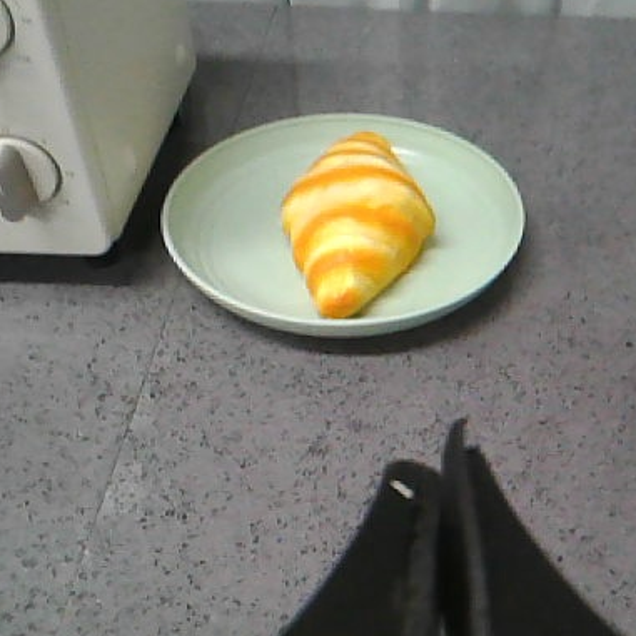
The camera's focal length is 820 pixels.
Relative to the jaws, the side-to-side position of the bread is 3.8 cm left.
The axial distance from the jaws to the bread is 30.6 cm.
